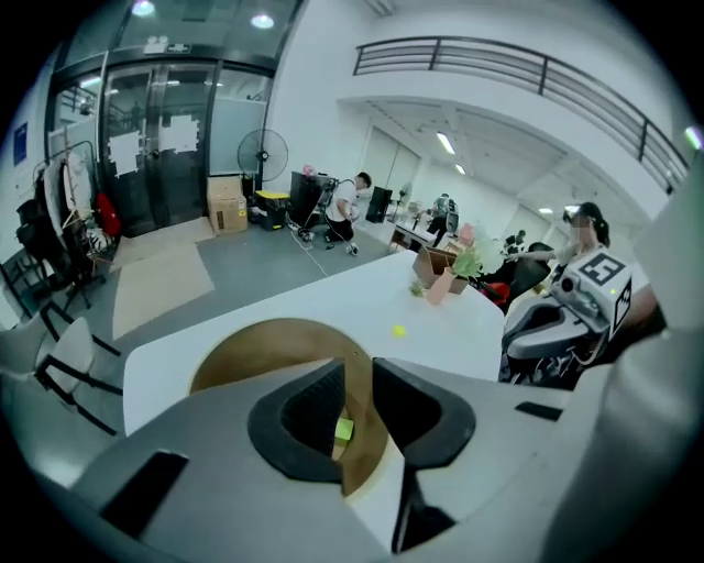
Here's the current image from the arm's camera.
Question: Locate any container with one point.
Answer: x=275, y=349

